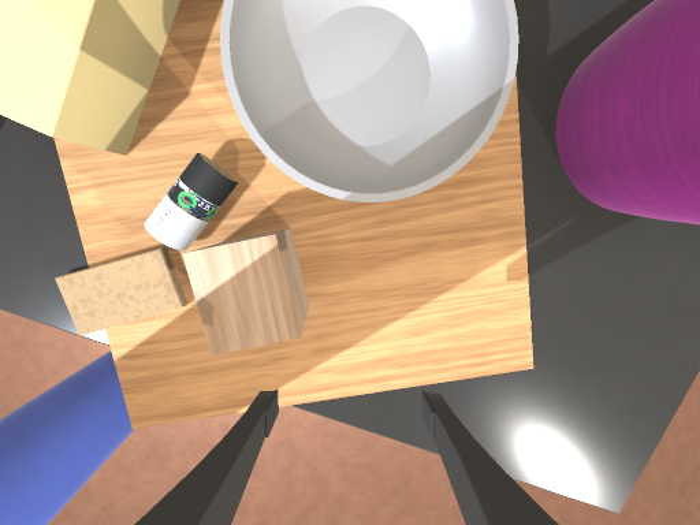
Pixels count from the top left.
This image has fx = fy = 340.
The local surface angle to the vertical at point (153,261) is 90 deg.
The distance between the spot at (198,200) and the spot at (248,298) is 6.3 centimetres.
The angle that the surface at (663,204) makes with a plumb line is 3 deg.
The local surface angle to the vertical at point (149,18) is 0 deg.
